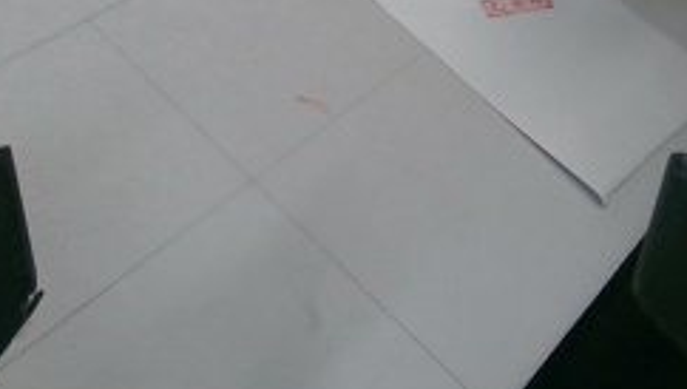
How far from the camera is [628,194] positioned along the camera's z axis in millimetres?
241

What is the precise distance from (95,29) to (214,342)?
0.128m

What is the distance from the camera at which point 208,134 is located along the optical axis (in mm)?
213

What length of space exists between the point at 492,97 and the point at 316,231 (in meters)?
0.097

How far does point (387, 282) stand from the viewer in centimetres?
19.9

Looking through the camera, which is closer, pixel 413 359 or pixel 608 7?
pixel 413 359

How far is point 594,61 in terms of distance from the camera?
0.276m

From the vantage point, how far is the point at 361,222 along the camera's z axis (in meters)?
0.209

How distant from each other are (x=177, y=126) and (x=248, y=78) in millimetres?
35

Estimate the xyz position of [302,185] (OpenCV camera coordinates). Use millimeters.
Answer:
(-14, -3, 211)

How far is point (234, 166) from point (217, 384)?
0.244 ft

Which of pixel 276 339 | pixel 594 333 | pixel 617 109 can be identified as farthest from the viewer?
pixel 617 109

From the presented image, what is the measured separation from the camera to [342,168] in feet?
0.716

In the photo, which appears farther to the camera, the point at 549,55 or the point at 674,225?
the point at 549,55

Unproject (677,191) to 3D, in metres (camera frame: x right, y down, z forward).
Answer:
(0.041, 0.000, 0.080)

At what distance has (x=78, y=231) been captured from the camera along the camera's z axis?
0.184 metres

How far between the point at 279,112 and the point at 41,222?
9.0 centimetres

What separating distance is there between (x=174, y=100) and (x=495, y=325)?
0.133m

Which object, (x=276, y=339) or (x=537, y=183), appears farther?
(x=537, y=183)

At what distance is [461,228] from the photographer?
216 mm

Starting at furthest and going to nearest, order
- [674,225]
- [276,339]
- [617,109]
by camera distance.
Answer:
[617,109] → [276,339] → [674,225]

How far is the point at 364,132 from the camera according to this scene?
22.9 centimetres

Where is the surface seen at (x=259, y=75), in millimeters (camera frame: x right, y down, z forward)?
(-32, -44, 232)
